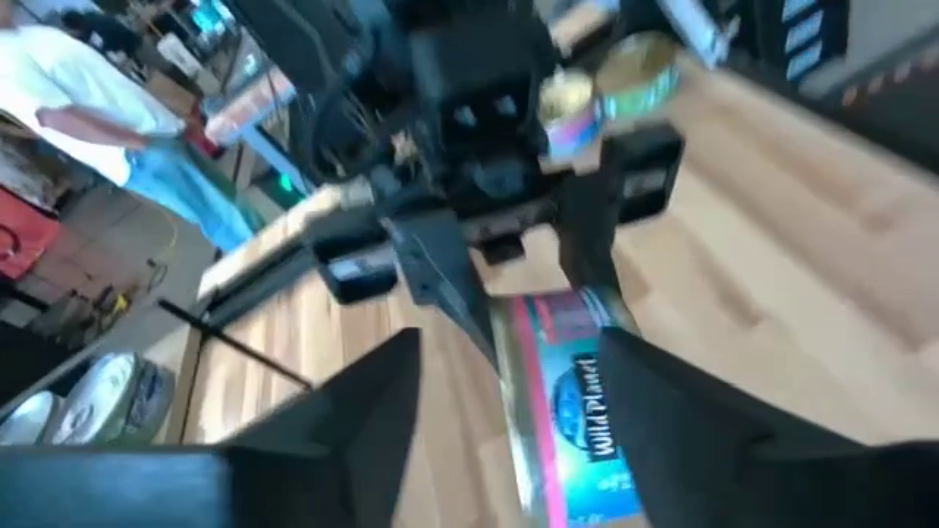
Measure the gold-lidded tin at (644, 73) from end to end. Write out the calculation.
Real size: about 7.5 cm
Edge pixels: (598, 84), (675, 66)
Size in the image = sqrt((675 - 598)^2 + (84 - 66)^2) = 79 px
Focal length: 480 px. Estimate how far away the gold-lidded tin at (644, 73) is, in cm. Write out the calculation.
Depth = focal length * real size / size in the image = 480 * 7.5 / 79 = 45.6 cm
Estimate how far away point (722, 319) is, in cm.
32.4
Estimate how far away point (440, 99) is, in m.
0.184
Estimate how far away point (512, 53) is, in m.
0.183
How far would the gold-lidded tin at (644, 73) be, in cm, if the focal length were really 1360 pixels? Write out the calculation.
Depth = focal length * real size / size in the image = 1360 * 7.5 / 79 = 129.1 cm
